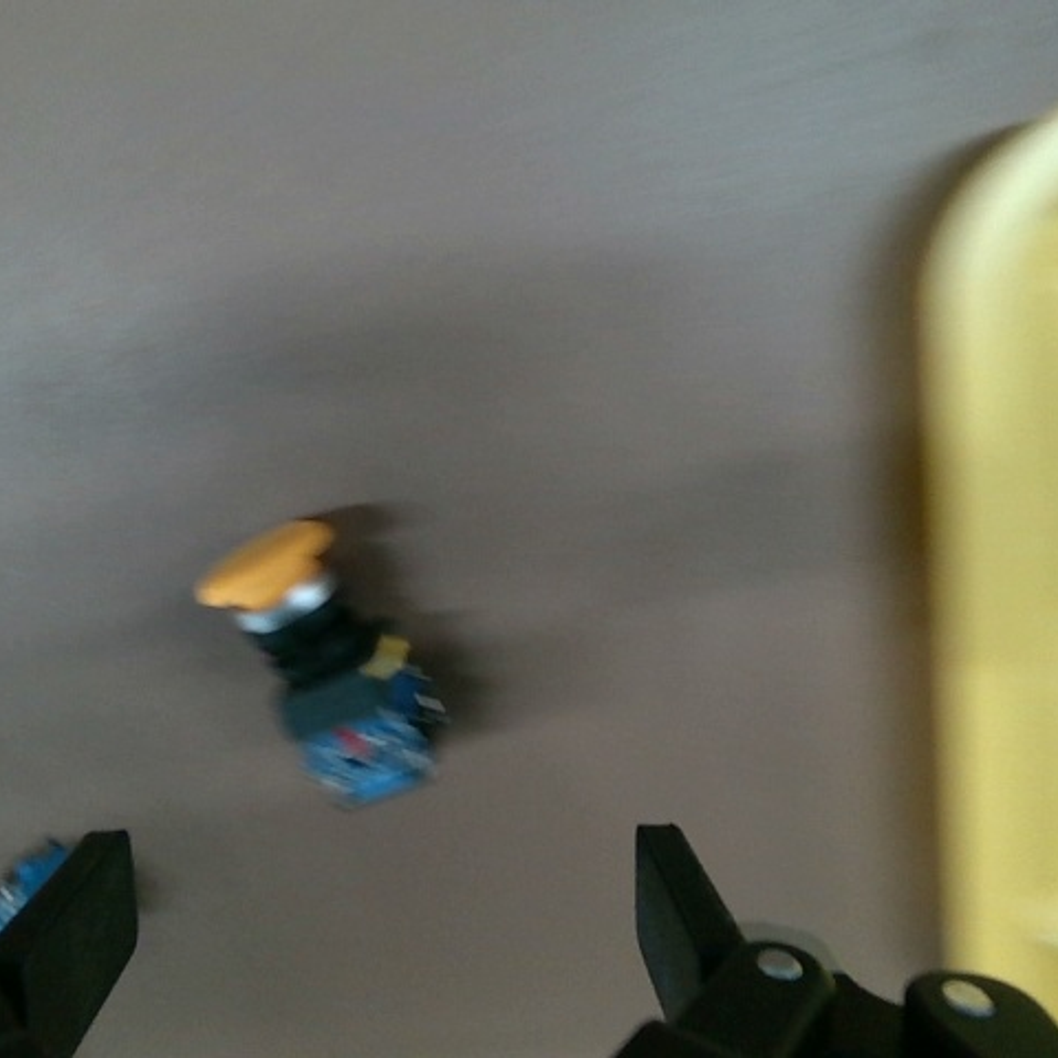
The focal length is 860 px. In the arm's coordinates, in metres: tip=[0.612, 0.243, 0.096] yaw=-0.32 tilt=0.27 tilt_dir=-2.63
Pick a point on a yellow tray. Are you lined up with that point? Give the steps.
Yellow tray: at (1032, 296)
Going straight down, the gripper lands at: (463, 629)
Gap right in the image ~ 0.139 m
Gap up in the image ~ 0.097 m
Image right, in the arm's axes = (cos(yaw), sin(yaw)) = (cos(-0.32), sin(-0.32)) = (0.949, -0.315)
Image up, in the arm's axes = (-sin(yaw), cos(yaw)) = (0.315, 0.949)
Move = gap right * image right + gap up * image up = 0.139 * (0.949, -0.315) + 0.097 * (0.315, 0.949) = (0.162, 0.048) m
New position = tip + move = (0.612, 0.243) + (0.162, 0.048) = (0.774, 0.291) m
Distance to move = sqrt(0.162**2 + 0.048**2) = 0.169 m
Lined up (within 0.02 m)? 0.169 >= 0.02, so no
